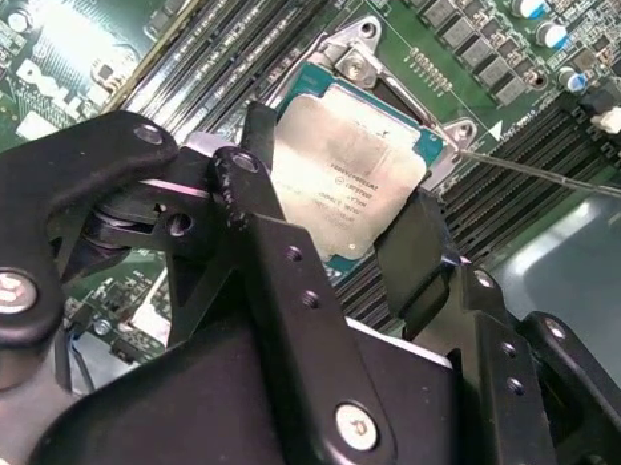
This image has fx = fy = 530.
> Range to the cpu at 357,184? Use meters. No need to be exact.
0.14 m
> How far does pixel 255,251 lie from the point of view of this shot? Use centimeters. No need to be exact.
8 cm
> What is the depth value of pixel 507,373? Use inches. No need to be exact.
3 in
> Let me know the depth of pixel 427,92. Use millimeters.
201 mm
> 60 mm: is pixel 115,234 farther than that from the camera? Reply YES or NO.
YES
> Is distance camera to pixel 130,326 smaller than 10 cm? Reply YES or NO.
NO
